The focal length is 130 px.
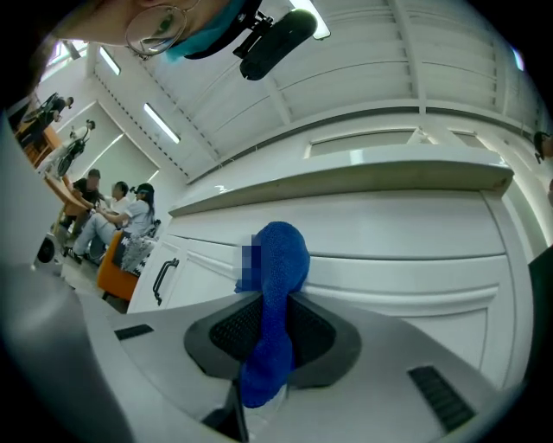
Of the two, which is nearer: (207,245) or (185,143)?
(207,245)

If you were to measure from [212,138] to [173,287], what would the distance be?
308.8cm

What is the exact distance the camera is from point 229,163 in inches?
88.60

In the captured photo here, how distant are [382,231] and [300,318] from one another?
0.427 ft

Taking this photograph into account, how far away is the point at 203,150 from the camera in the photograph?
2.45 meters

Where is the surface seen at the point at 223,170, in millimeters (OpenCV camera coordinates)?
(-916, -978, 2080)

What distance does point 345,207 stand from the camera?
167 millimetres

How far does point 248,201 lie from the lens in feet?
0.81

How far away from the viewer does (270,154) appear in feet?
5.55

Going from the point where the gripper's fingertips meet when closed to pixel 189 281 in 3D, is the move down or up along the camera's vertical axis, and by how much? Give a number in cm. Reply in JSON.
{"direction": "down", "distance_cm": 5.0}

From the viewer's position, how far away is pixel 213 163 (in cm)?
273.8

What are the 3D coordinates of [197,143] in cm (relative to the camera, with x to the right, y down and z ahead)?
(-172.5, -184.3, 232.5)

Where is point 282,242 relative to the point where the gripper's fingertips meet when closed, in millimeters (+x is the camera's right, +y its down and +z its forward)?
(13, -40, 1)

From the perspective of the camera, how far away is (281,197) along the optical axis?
213 millimetres

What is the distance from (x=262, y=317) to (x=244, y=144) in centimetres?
277.2

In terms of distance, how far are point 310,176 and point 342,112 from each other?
2087 mm

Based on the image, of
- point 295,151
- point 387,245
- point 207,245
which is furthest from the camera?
point 295,151

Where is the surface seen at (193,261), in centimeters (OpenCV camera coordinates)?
(-16.4, 6.9, 23.2)

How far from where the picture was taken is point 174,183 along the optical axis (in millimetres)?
3216

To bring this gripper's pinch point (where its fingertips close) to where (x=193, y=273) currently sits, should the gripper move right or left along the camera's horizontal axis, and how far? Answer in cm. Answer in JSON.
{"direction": "left", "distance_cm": 14.8}

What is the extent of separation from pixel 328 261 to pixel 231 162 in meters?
2.62

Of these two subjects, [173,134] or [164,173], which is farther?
[164,173]

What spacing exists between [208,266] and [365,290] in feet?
0.74

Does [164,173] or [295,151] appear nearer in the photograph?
[295,151]

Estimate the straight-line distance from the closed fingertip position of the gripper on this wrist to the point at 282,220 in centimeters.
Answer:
11.3

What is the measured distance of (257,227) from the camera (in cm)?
21.1

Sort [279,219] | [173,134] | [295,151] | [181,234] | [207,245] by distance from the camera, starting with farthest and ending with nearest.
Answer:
[173,134], [295,151], [181,234], [207,245], [279,219]
